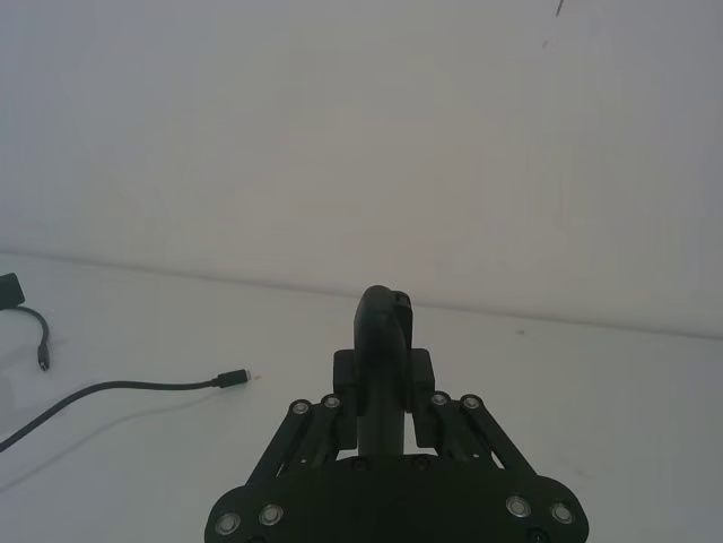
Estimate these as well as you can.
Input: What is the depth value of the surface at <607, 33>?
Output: 41.0 centimetres
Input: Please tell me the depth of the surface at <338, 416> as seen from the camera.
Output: 14.7 centimetres
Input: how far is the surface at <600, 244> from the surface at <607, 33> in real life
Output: 21.7 centimetres
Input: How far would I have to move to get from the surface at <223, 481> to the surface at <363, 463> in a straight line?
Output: 25.7 centimetres
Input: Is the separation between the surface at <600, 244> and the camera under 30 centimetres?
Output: No
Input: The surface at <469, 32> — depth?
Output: 42.7 centimetres
